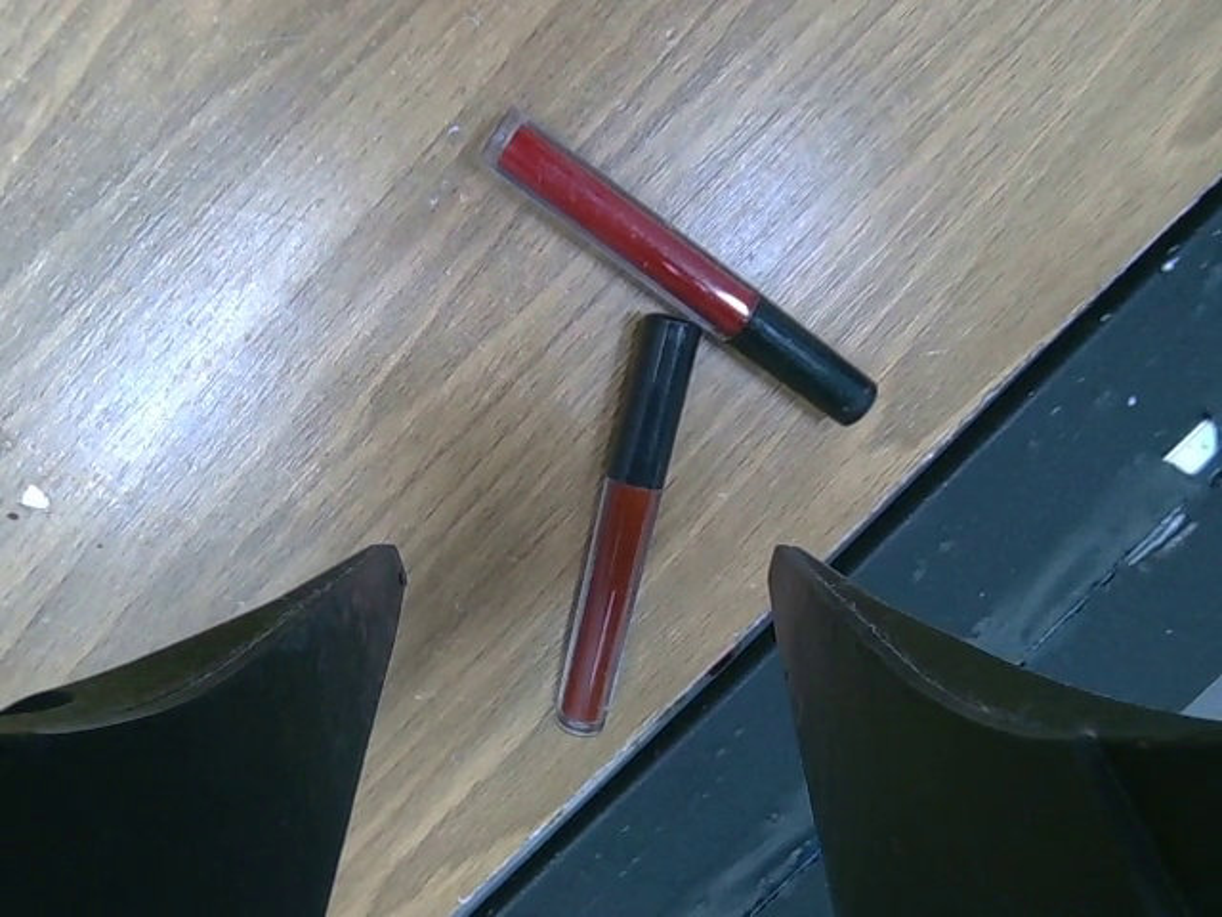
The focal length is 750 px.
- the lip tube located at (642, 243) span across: 0.013 m.
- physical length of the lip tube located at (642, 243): 0.102 m.
